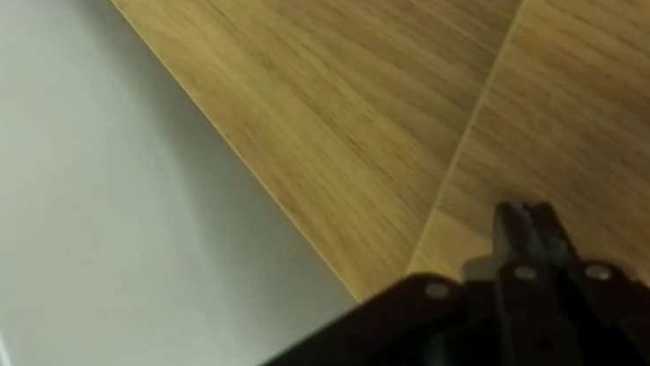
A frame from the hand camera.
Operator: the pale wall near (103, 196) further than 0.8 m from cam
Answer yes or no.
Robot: No.
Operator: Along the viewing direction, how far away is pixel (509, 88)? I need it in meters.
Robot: 0.184 m.
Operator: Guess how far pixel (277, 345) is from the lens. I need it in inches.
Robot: 14.2 in.
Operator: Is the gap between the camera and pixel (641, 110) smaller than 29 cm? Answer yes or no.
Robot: Yes.
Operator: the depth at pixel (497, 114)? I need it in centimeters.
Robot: 18.8 cm.
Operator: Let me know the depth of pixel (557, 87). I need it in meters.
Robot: 0.170 m.
